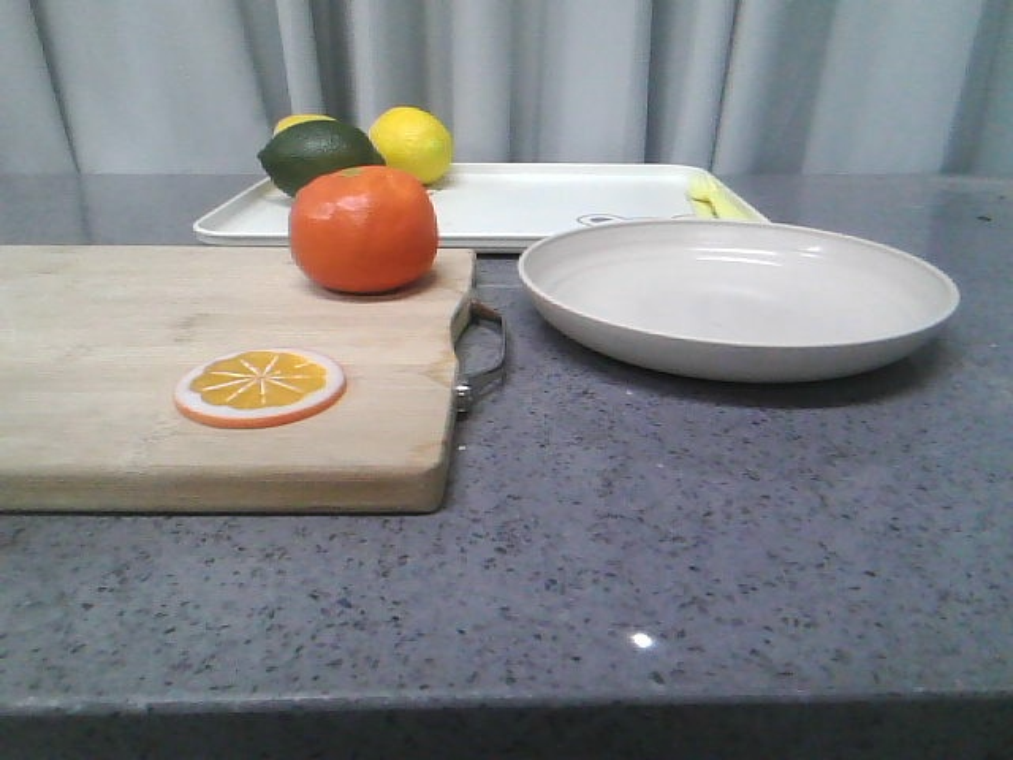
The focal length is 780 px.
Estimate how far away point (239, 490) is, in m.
0.232
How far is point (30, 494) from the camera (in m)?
0.232
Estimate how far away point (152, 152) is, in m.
0.761
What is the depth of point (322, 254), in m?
0.350
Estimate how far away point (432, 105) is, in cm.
83.3
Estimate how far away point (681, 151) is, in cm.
75.1
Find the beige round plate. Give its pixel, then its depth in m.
(833, 296), 0.406 m
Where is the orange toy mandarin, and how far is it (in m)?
(356, 228), 0.343 m
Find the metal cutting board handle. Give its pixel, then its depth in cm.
(470, 311), 37.8 cm
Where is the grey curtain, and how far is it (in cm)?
(89, 87), 74.1 cm
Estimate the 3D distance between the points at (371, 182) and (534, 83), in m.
0.505
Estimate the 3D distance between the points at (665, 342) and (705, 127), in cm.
52.1
